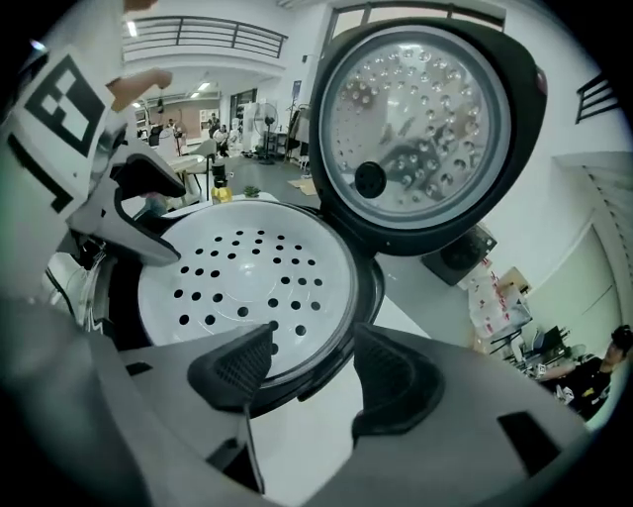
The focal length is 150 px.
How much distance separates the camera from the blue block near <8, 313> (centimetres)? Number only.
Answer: not found
